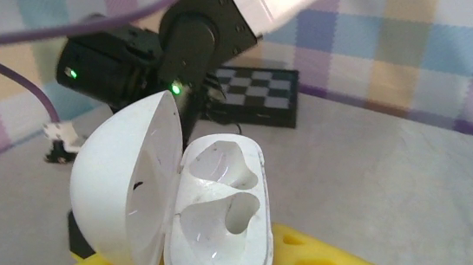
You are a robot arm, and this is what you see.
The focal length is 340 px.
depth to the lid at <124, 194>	5.4 cm
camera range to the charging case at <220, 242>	6.4 cm
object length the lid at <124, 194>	3.3 cm
